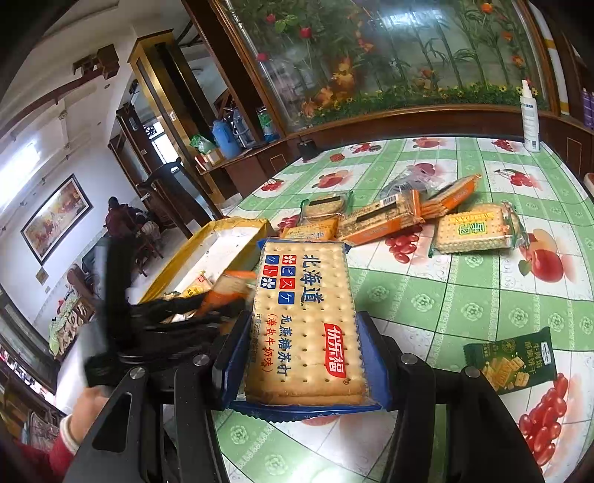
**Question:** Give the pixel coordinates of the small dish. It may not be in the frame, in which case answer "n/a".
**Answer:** n/a

**Question:** camera to the spot at pixel column 476, row 165 distance pls
**Answer:** 12.7 in

**Question:** Find which of the loose heap mid-table at column 379, row 219 and the spot at pixel column 240, row 229 lies farther from the camera. It may not be in the frame, in which case answer "n/a".
**Answer:** The spot at pixel column 240, row 229

**Question:** What's the distance from my viewpoint to the spot at pixel column 397, row 272?
**Answer:** 9.3 in

**Question:** Would you say the blue-edged cracker pack is behind the spot at pixel column 366, row 180, depth-wise, from the camera's view? It may not be in the frame, in which case answer "n/a".
**Answer:** Nope

